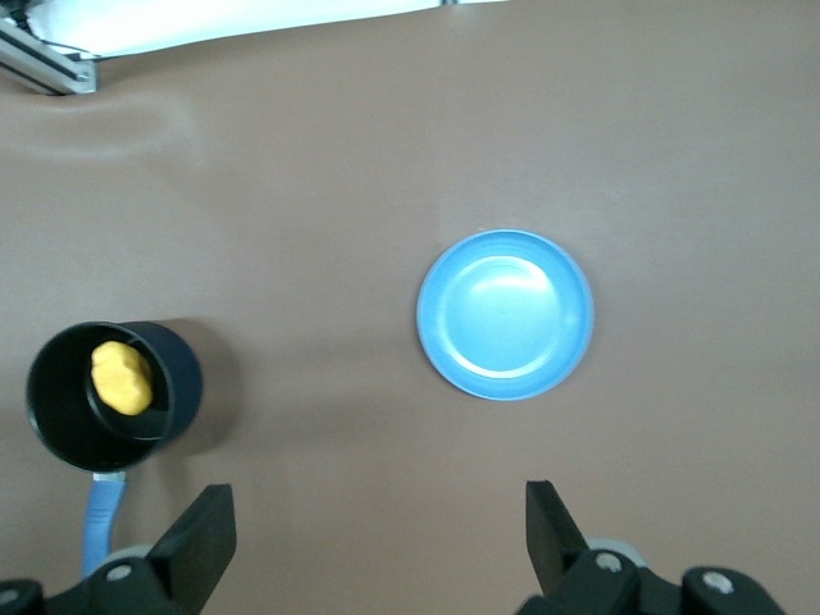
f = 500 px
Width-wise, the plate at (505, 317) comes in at 20 cm.
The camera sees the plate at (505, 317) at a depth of 58 cm.
